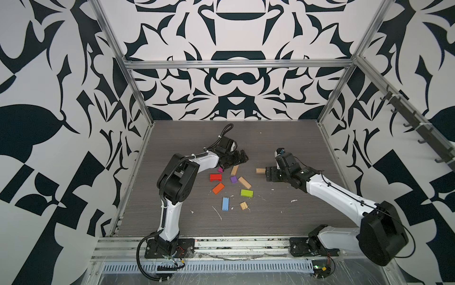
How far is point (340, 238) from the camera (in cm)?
54.9
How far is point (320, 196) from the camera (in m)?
0.56
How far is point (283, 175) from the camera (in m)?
0.71
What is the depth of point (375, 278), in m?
0.69
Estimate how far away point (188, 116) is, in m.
1.26
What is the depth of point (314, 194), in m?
0.58
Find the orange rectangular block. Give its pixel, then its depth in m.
(220, 186), 0.922 m
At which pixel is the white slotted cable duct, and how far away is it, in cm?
(283, 266), 71.9 cm
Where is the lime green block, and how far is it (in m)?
(245, 192), 0.900 m
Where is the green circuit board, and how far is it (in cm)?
(322, 269), 71.3 cm
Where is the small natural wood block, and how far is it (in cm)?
(244, 205), 86.0 cm
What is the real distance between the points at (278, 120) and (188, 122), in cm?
63.9
